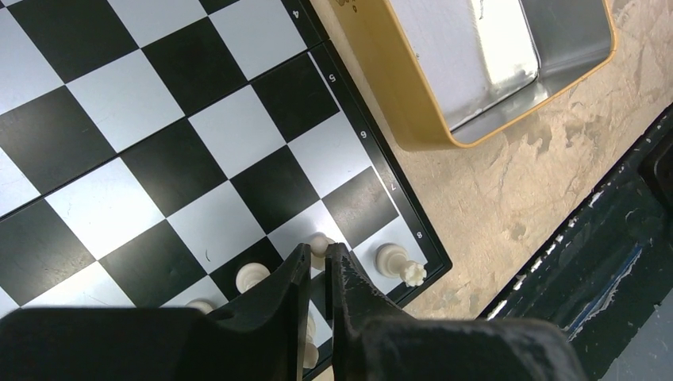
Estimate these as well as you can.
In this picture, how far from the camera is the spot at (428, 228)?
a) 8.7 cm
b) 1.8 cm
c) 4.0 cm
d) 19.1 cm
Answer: d
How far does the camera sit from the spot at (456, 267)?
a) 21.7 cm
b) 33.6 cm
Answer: a
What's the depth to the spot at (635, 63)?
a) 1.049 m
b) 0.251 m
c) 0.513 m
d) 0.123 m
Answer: b
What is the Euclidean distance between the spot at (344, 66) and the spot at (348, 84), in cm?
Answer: 0.9 cm
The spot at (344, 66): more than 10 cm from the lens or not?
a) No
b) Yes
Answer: b
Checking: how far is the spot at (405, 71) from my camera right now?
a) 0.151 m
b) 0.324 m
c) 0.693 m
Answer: a
